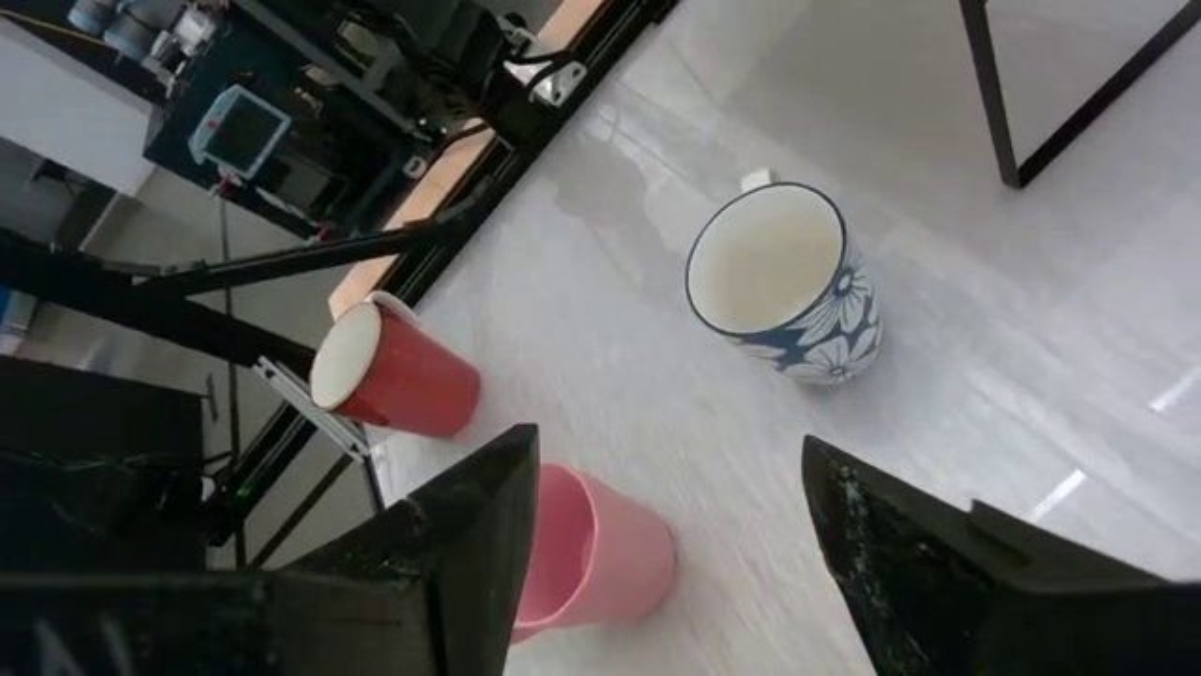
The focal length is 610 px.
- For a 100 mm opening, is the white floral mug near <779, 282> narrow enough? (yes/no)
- yes
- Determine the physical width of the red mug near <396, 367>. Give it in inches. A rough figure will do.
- Width-wise, the red mug near <396, 367> comes in at 3 in.
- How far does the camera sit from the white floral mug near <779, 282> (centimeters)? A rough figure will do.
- The camera is separated from the white floral mug near <779, 282> by 29 cm.
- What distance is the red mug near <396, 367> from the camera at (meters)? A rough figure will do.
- The range from the camera to the red mug near <396, 367> is 0.48 m.
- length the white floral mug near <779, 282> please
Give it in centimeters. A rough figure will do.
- The physical length of the white floral mug near <779, 282> comes to roughly 11 cm.
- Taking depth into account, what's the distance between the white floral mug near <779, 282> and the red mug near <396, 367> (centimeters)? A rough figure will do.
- distance from the white floral mug near <779, 282> to the red mug near <396, 367> is roughly 31 cm
